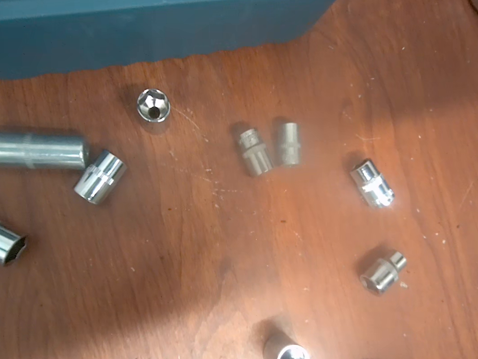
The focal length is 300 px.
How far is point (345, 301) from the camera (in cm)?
19.7
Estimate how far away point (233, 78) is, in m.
0.191
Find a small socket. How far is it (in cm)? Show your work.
Position in the image: (253, 147)
Edge pixels: (245, 131), (263, 173)
Apparent span = sqrt((263 - 245)^2 + (173 - 131)^2) = 46 px
Real span ≈ 2.6 cm
Depth = focal length * real span / apparent span = 300 * 2.6 / 46 = 17.0 cm
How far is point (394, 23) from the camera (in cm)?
22.7
